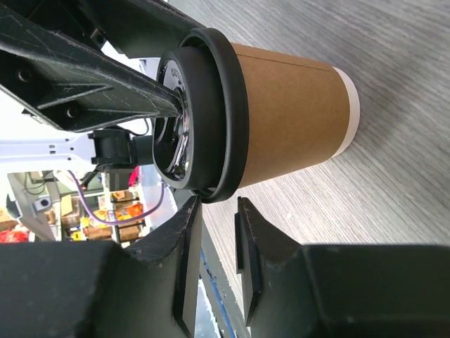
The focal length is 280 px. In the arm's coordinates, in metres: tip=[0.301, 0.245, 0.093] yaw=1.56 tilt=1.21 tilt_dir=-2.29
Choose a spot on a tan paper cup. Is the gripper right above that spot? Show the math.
Tan paper cup: at (304, 101)
Where the gripper would land: (332, 183)
Offset right in the picture ≈ 0.026 m (measured in the arm's xy plane; from this camera angle, the point appears left of the landing spot)
Offset up in the picture ≈ 0.052 m
Picture right, in the arm's axes = (cos(yaw), sin(yaw)) = (cos(1.56), sin(1.56)) = (0.011, 1.000)
Picture up, in the arm's axes = (-sin(yaw), cos(yaw)) = (-1.000, 0.011)
Move = offset right × picture right + offset up × picture up = 0.026 × (0.011, 1.000) + 0.052 × (-1.000, 0.011) = (-0.052, 0.027) m
Target = tip + move = (0.301, 0.245) + (-0.052, 0.027) = (0.249, 0.272) m
Length of the move = √((-0.052)² + 0.027²) = 0.059 m
Lined up (within 0.02 m)? 0.059 ≥ 0.02, so no
